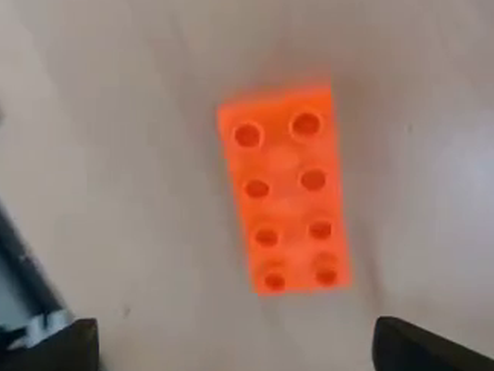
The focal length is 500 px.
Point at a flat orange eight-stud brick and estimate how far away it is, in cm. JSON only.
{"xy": [285, 188], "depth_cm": 14.8}
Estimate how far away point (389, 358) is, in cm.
9.9
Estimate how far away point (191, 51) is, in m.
0.153
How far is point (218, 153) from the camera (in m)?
0.167
